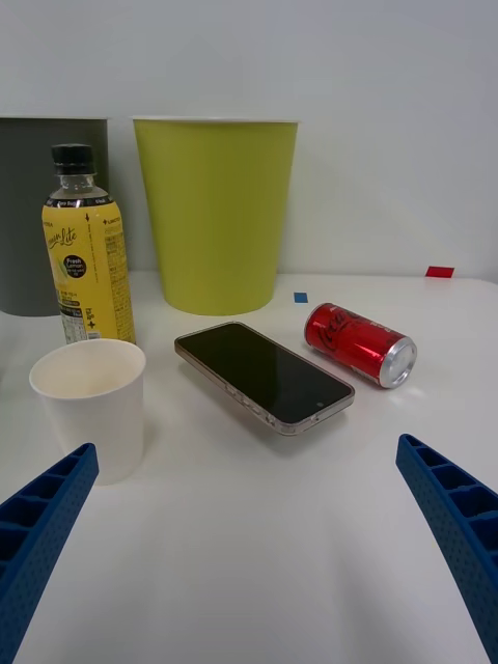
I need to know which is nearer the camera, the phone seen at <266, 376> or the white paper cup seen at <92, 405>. The white paper cup
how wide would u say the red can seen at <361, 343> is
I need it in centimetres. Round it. 5 centimetres
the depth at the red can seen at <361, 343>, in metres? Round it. 0.39 metres
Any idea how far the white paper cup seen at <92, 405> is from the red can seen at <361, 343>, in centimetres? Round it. 25 centimetres
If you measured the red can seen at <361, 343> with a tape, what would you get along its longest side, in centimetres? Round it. 11 centimetres
